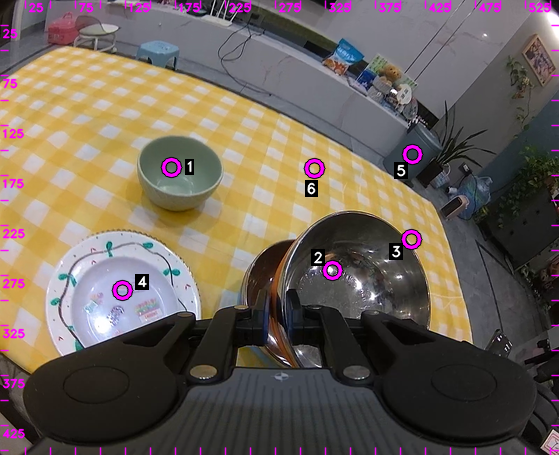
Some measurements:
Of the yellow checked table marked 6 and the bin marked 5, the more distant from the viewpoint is the bin.
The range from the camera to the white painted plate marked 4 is one hundred eighty-six millimetres.
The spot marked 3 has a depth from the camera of four hundred seventy-four millimetres.
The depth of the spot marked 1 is two hundred seventy-seven millimetres.
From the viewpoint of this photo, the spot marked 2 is one hundred eighty-six millimetres away.
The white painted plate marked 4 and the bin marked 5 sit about one thousand six hundred fifty millimetres from each other.
